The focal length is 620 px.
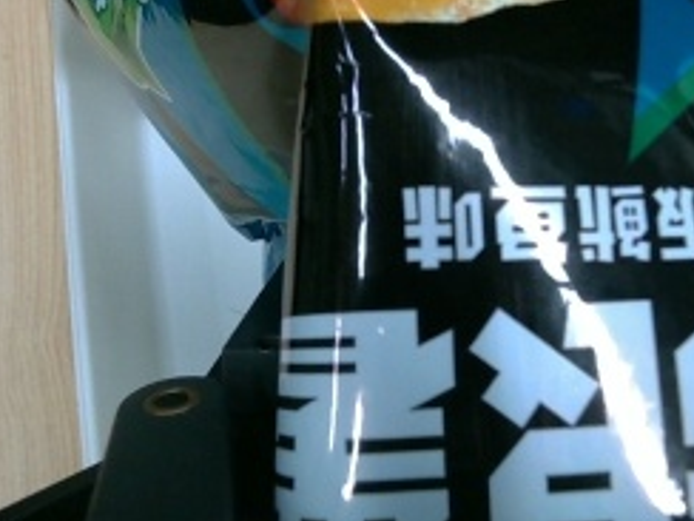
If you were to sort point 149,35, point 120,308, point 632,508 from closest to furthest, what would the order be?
point 632,508 → point 149,35 → point 120,308

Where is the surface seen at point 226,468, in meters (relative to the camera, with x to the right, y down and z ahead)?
(-0.012, 0.022, 0.067)

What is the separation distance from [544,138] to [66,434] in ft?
0.640

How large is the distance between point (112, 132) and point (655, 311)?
20.2 centimetres

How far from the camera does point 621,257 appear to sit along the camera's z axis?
0.190 ft

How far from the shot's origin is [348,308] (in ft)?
0.201

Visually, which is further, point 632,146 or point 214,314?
point 214,314

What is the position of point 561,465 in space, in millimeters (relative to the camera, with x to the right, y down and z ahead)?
(21, 20, 58)

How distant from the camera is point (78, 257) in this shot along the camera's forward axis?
0.196 m

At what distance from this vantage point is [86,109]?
0.699ft

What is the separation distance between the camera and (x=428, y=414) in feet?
0.196

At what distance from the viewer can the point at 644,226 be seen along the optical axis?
58 mm

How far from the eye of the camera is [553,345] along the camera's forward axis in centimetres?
5.9

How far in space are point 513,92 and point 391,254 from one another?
20mm

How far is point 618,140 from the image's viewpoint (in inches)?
2.29

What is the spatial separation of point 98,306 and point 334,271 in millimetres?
153

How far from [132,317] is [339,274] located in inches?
6.38

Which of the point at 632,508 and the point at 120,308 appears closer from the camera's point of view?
the point at 632,508

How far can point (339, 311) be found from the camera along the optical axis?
6.2cm

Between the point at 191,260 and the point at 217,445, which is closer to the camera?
the point at 217,445

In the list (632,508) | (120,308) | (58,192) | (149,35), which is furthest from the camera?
(58,192)

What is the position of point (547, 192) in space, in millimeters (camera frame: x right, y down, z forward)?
(20, -7, 59)
